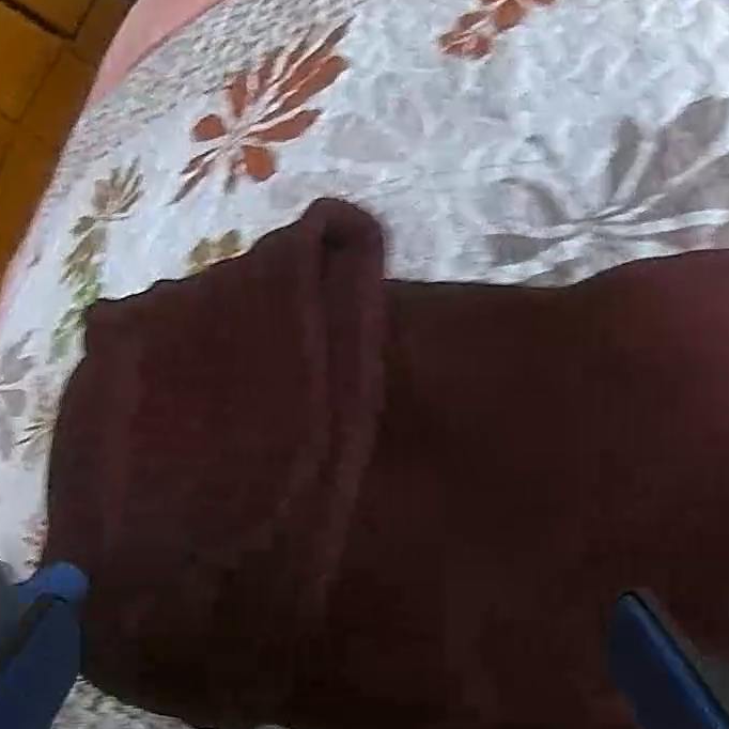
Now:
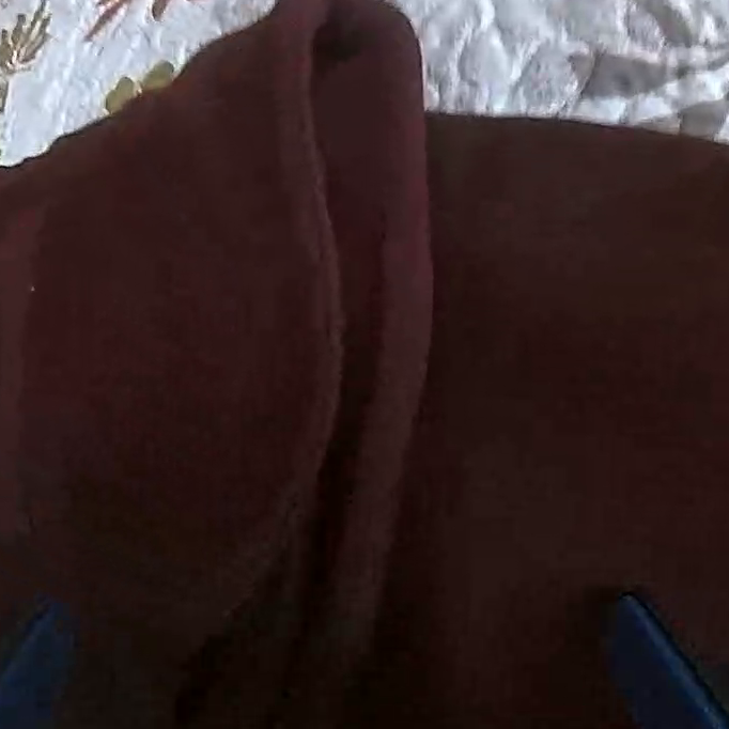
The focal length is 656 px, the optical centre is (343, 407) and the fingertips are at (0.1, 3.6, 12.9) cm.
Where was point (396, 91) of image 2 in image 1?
[366, 274]
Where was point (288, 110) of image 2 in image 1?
[304, 284]
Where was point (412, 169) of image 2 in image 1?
[373, 323]
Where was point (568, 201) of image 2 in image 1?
[467, 335]
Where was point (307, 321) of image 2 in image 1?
[301, 429]
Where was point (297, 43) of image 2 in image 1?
[312, 242]
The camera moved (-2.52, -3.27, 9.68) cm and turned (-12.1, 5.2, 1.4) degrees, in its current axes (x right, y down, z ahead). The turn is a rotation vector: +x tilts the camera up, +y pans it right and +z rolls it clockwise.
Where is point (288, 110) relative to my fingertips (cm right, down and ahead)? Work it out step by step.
In image 1: (304, 284)
Lens distortion: too large to triangulate
Estimated depth ~ 14.3 cm
Right of the camera ~ -1.3 cm
Down from the camera ~ -7.0 cm
From the fingertips = (right, down, depth) - fingertips = (-1.3, -7.0, 14.3) - (0.1, 3.6, 12.9) = (-1.4, -10.6, 1.4) cm
If I closed now, would that point be between the fingertips? no
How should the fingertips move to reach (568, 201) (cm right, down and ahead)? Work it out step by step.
In image 1: (467, 335)
Lens distortion: too large to triangulate
Estimated depth ~ 13.1 cm
Right of the camera ~ 4.9 cm
Down from the camera ~ -4.5 cm
From the fingertips = (right, down, depth) - fingertips = (4.9, -4.5, 13.1) - (0.1, 3.6, 12.9) = (4.8, -8.1, 0.2) cm
If I closed now, would that point be between the fingertips? no
